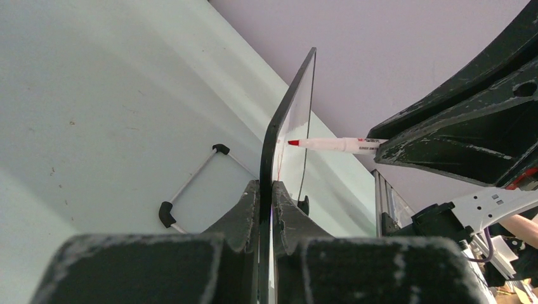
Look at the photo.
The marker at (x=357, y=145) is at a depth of 17.1 cm.
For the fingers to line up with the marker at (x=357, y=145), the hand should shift 5.6 cm to the right.
